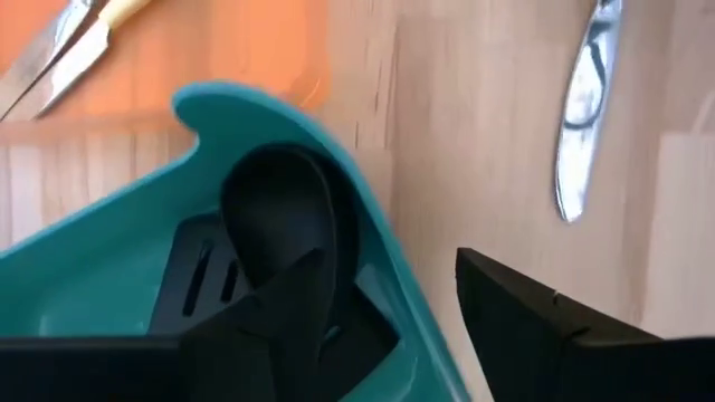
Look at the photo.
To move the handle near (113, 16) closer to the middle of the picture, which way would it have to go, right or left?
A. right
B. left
A. right
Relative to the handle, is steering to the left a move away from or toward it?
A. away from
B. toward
B. toward
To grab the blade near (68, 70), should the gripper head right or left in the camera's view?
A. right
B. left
B. left
